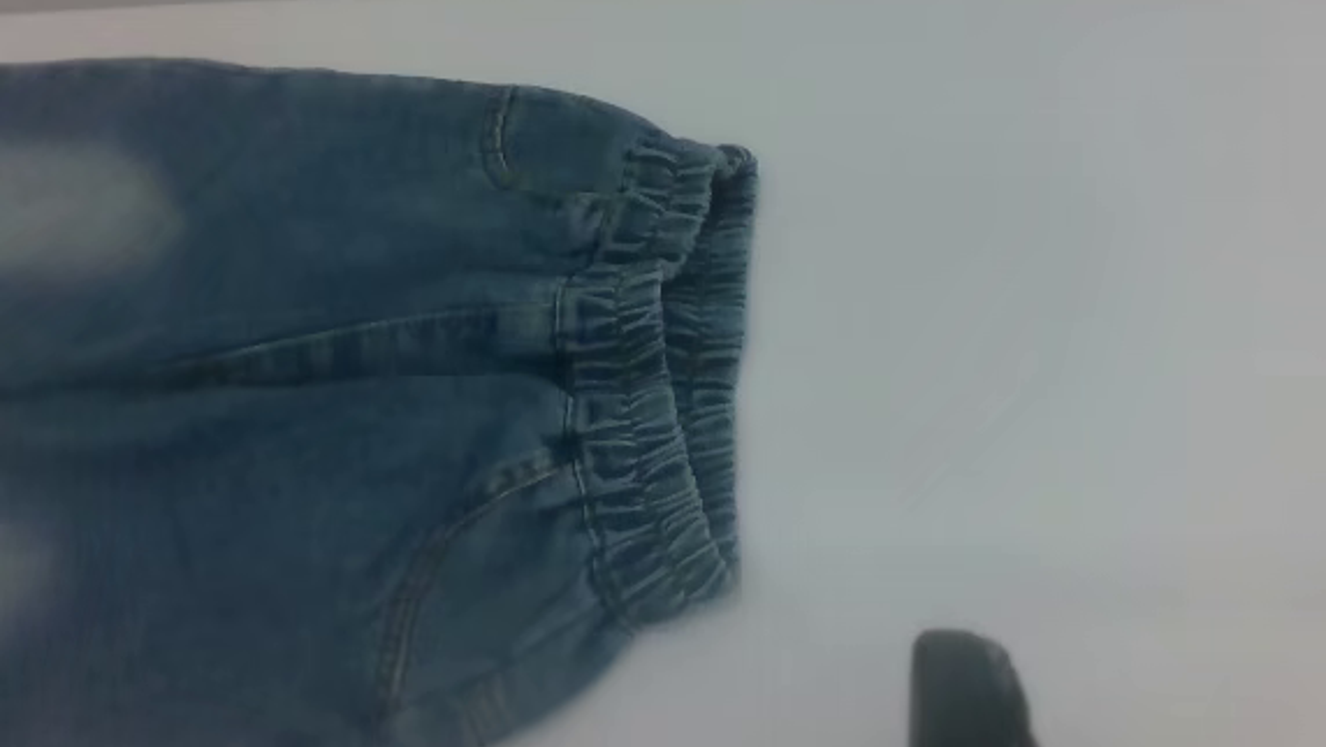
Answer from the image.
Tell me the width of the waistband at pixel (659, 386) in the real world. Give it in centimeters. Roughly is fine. 6 cm
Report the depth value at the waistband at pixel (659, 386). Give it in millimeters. 541 mm
